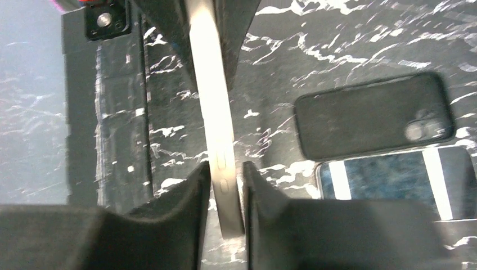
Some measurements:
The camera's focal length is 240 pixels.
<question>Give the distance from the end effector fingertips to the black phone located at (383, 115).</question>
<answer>19.6 centimeters</answer>
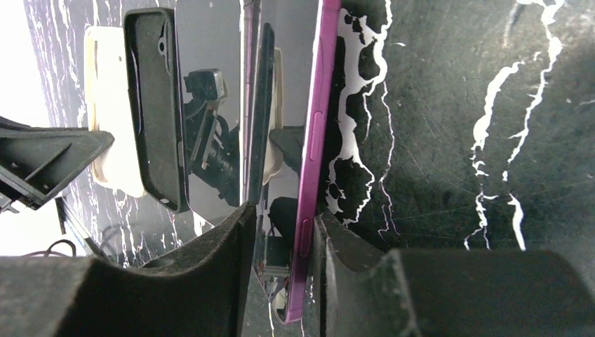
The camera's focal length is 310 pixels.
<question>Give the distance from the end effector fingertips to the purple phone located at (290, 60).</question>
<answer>6.9 centimeters</answer>
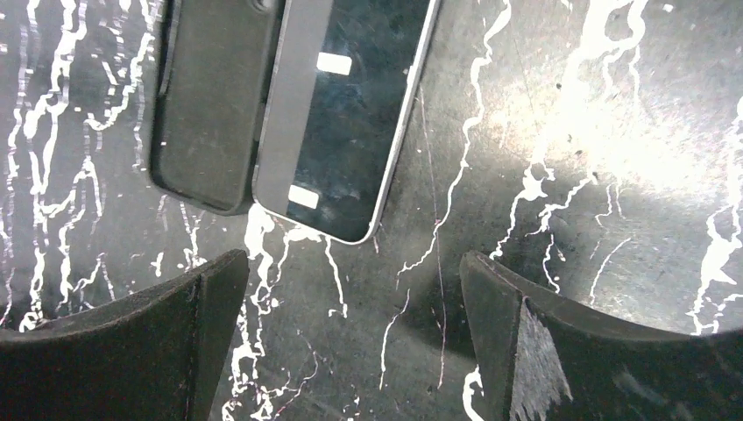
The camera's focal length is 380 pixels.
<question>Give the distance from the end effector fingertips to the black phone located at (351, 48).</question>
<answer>9.2 centimeters</answer>
